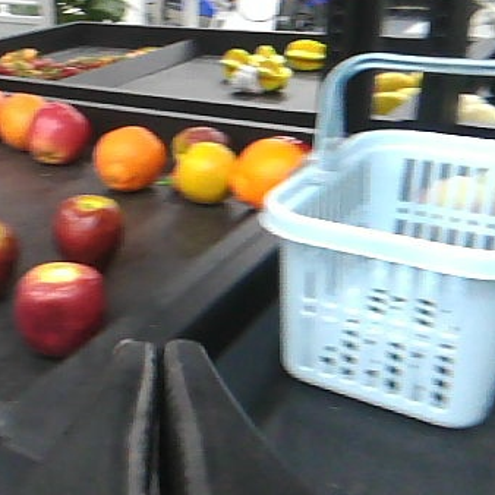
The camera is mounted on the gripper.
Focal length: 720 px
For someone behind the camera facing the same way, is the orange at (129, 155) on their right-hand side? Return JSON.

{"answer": "no"}

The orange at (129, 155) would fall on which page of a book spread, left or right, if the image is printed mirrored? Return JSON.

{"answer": "right"}

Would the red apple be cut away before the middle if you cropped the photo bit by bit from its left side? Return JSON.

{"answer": "yes"}

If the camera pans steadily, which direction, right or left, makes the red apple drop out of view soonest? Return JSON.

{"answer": "right"}

